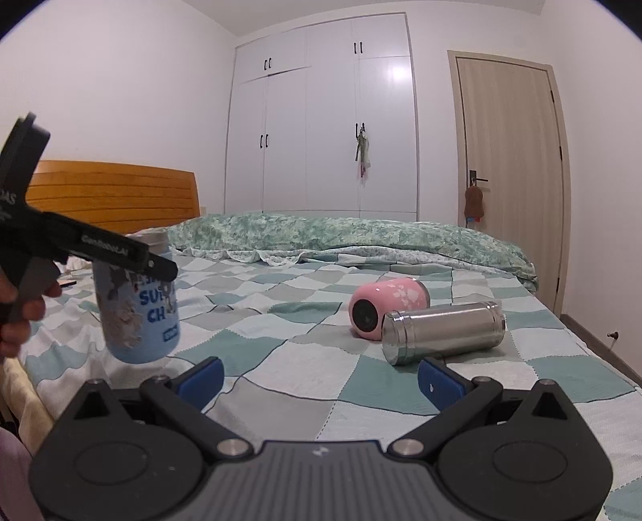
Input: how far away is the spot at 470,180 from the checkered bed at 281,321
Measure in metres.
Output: Roughly 2.029 m in a straight line.
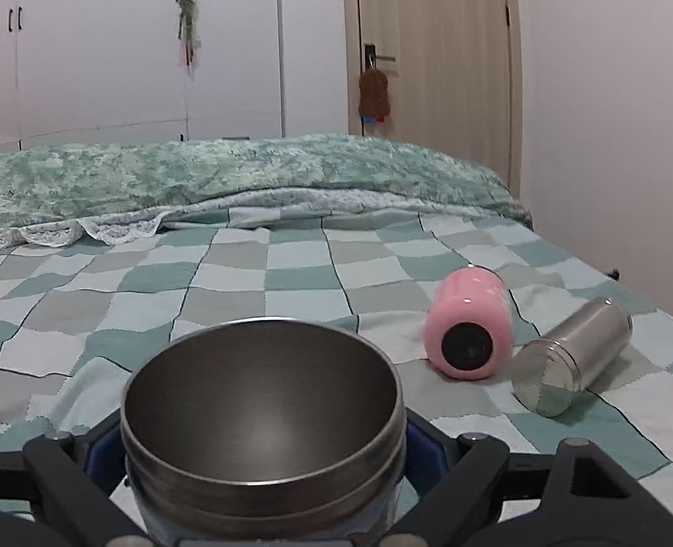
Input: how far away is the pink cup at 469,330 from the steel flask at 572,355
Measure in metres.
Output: Roughly 0.095 m in a straight line.
